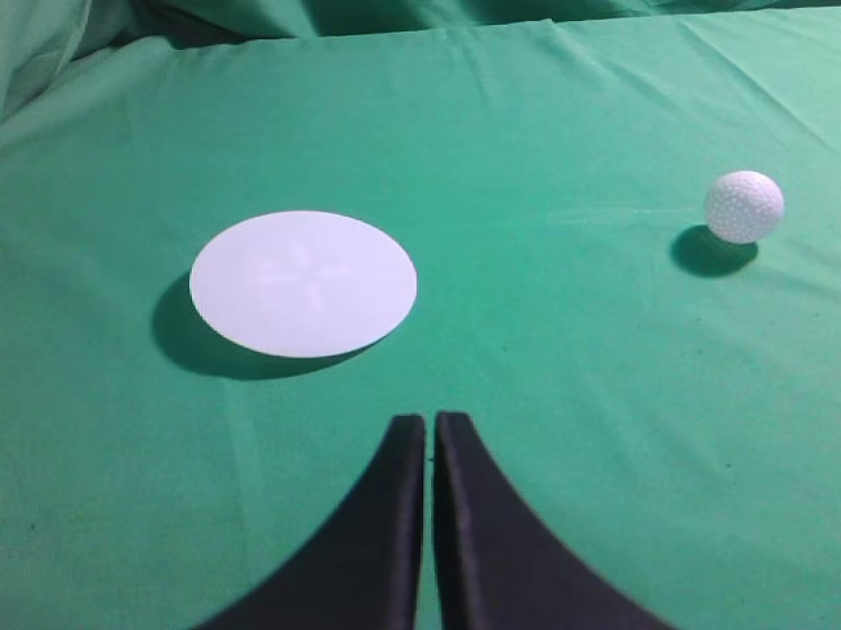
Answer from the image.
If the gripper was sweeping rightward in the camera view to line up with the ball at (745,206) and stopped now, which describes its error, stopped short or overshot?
stopped short
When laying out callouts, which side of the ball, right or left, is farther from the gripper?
right
